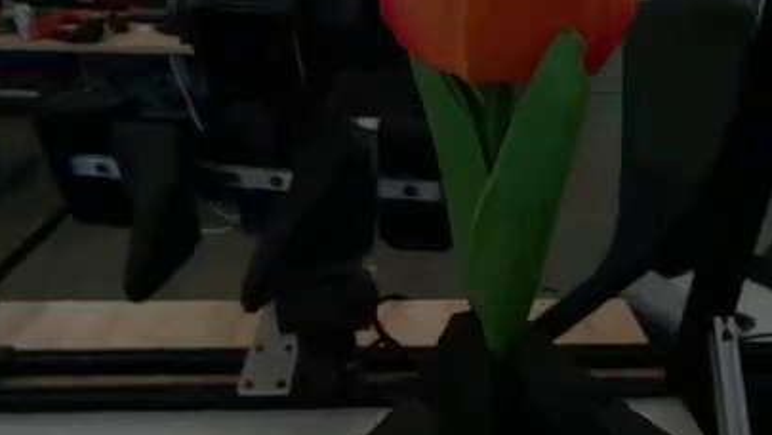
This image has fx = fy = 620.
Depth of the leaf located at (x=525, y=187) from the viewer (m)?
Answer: The depth is 0.087 m.
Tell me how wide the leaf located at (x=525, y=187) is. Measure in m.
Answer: About 0.010 m.
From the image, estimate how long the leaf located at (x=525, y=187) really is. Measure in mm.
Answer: Around 45 mm long.
